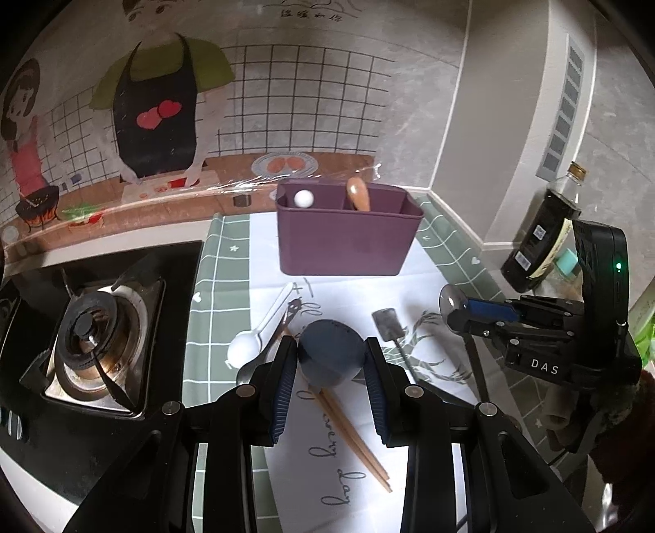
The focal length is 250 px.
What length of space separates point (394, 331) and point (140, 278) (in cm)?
34.1

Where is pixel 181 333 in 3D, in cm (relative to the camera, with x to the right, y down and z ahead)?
(-17.5, 6.6, 25.7)

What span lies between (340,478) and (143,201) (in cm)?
52.8

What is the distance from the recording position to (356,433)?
20.8cm

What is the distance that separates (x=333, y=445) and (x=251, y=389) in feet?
0.57

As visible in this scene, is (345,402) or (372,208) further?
(372,208)

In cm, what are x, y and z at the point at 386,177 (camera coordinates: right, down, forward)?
(11.8, -20.2, 47.2)

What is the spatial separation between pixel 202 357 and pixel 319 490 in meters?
0.18

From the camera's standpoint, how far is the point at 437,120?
39.3 centimetres

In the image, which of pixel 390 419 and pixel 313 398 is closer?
pixel 390 419

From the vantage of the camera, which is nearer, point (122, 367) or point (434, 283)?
point (122, 367)

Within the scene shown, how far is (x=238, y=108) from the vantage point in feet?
1.04

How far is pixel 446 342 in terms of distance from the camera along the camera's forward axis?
29.4 centimetres

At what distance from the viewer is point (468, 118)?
0.35 metres

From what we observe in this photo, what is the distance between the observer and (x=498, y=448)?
0.146ft

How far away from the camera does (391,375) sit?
0.09 metres

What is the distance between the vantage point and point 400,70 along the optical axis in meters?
0.31

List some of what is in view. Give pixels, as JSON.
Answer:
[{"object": "dark fuzzy sleeve", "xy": [622, 431]}]
